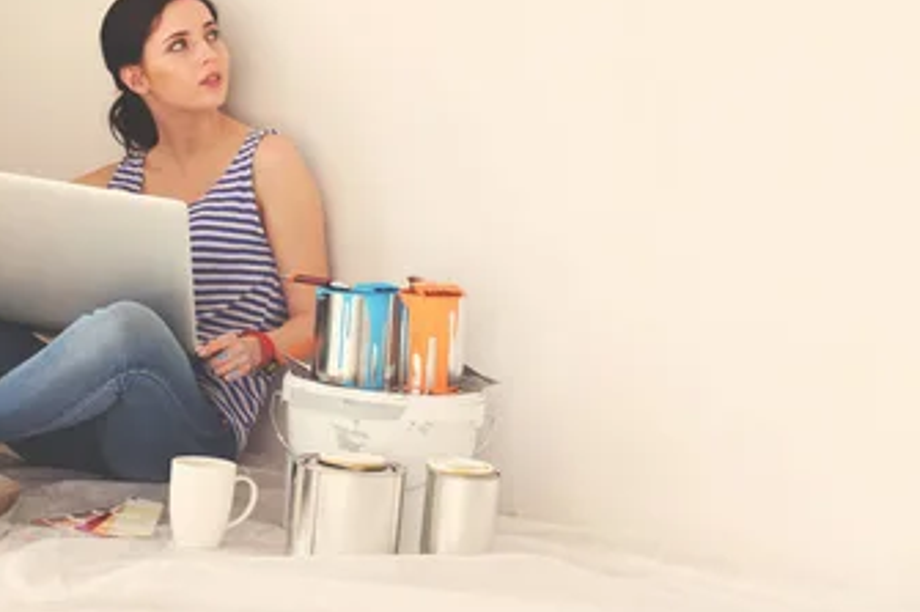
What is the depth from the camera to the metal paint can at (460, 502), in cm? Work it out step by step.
Edges: (460, 459), (460, 556)
Physical size across the line of sight: about 11.8 cm
Apparent size = 556 - 459 = 97 px
Focal length: about 1850 px
Distance from the camera = focal length * physical size / apparent size = 1850 * 11.8 / 97 = 225.1 cm
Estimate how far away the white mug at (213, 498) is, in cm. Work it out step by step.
Edges: (209, 457), (209, 550)
Physical size across the line of sight: about 11.4 cm
Apparent size = 550 - 457 = 93 px
Distance from the camera = focal length * physical size / apparent size = 1850 * 11.4 / 93 = 226.8 cm
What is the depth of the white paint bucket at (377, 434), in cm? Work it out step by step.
Edges: (272, 428), (491, 428)
Physical size across the line of sight: about 28.5 cm
Apparent size = 491 - 272 = 219 px
Distance from the camera = focal length * physical size / apparent size = 1850 * 28.5 / 219 = 240.8 cm
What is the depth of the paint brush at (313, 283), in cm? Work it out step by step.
Edges: (286, 275), (349, 290)
Physical size across the line of sight: about 8.7 cm
Apparent size = sqrt((349 - 286)^2 + (290 - 275)^2) = 65 px
Distance from the camera = focal length * physical size / apparent size = 1850 * 8.7 / 65 = 247.6 cm
